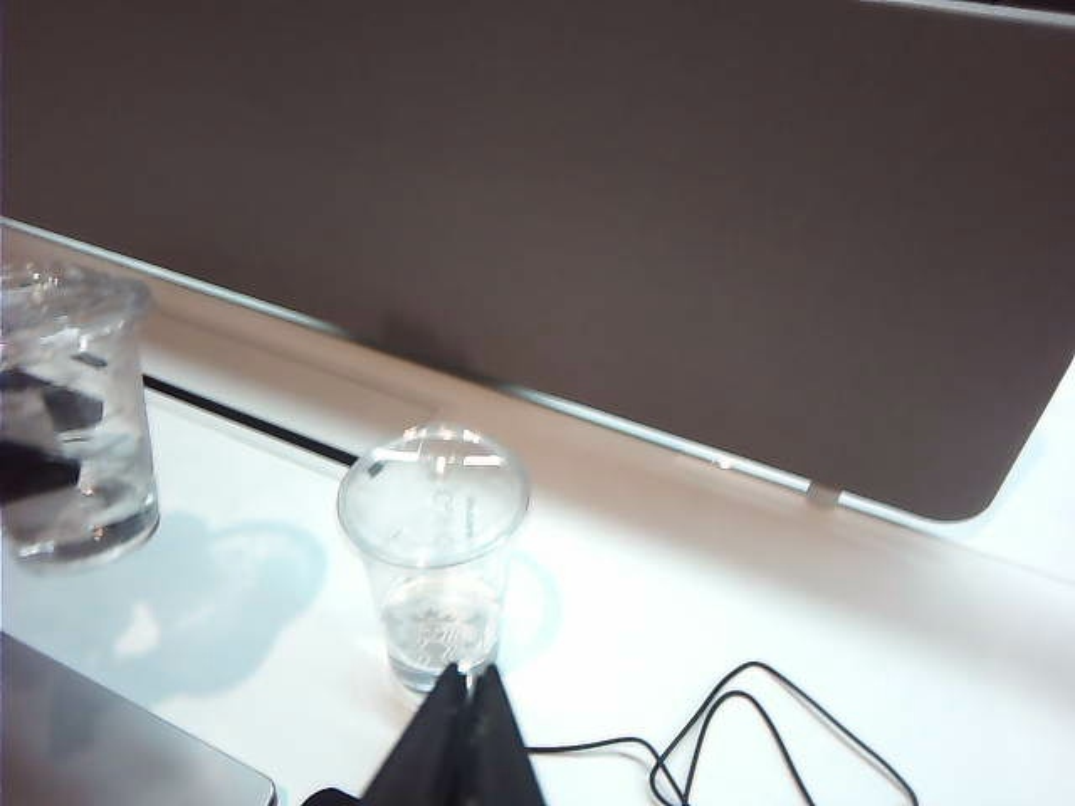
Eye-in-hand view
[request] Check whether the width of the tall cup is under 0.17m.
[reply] Yes
